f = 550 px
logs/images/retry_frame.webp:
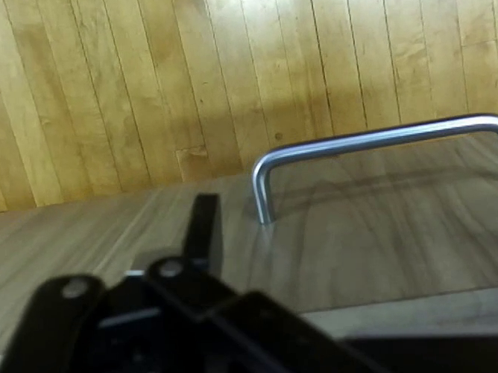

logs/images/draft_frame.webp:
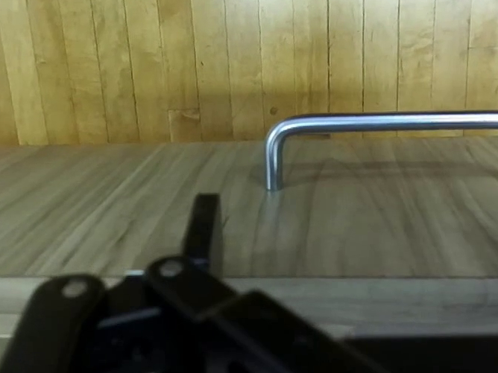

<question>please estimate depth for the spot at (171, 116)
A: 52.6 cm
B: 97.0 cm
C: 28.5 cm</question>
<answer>B: 97.0 cm</answer>
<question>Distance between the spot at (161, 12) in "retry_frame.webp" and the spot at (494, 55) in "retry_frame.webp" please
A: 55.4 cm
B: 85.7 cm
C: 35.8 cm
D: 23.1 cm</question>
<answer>A: 55.4 cm</answer>
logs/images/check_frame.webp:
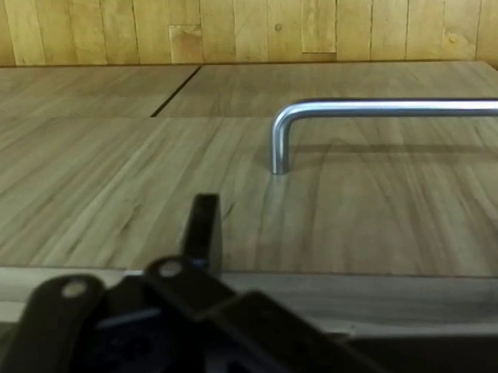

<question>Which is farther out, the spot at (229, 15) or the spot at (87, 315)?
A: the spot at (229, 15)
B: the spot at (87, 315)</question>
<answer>A: the spot at (229, 15)</answer>
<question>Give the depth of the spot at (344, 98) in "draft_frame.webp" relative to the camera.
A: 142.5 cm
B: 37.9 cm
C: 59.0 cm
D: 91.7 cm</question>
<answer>D: 91.7 cm</answer>
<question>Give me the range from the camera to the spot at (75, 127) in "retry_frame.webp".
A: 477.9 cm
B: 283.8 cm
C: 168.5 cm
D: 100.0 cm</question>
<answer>D: 100.0 cm</answer>
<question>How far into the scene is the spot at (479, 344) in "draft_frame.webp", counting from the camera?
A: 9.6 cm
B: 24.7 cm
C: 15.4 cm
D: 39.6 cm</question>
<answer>A: 9.6 cm</answer>
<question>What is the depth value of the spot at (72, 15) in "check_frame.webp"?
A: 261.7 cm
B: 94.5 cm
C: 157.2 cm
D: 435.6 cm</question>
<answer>B: 94.5 cm</answer>
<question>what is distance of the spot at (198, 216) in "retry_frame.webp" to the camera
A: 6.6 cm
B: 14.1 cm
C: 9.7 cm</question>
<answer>B: 14.1 cm</answer>
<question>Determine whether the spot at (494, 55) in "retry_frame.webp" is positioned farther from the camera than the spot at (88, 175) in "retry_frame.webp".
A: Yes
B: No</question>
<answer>B: No</answer>
